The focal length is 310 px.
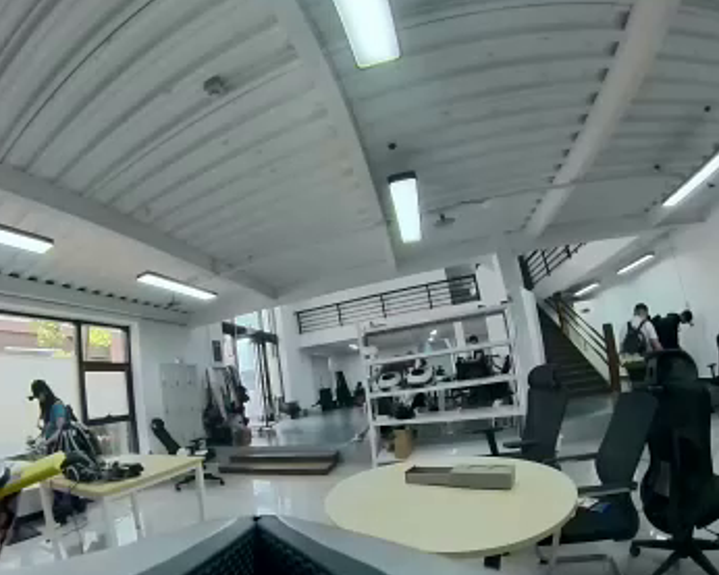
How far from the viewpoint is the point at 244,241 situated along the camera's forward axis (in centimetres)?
337.4

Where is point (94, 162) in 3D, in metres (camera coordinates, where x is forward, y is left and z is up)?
(1.625, 1.674, 0.969)

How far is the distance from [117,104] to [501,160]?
2.960m

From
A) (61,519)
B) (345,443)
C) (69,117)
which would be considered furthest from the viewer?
(345,443)

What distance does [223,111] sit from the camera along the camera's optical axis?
1.720 m

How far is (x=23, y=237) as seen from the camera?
144.7 cm

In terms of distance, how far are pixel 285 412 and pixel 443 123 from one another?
577.3 cm

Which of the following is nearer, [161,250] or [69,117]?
[69,117]

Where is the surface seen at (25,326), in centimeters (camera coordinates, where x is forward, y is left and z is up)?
(249.1, 410.9, -24.1)

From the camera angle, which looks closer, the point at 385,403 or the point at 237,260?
the point at 237,260

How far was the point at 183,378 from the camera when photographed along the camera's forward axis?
429.5 centimetres

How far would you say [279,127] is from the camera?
200.4 centimetres

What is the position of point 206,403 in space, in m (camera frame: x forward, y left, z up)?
(4.982, 2.760, -2.102)

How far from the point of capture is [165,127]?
1652 mm

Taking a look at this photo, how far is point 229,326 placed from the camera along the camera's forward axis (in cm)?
573.0

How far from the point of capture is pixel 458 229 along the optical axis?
4.216 metres

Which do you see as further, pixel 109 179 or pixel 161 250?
pixel 161 250

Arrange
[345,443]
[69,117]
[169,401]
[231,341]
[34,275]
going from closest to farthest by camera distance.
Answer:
[69,117]
[34,275]
[169,401]
[345,443]
[231,341]

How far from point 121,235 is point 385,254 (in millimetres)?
3124

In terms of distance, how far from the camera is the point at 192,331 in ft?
17.376

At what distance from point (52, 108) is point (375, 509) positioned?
2.527m

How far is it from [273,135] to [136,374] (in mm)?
4171

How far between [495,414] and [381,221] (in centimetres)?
260.7
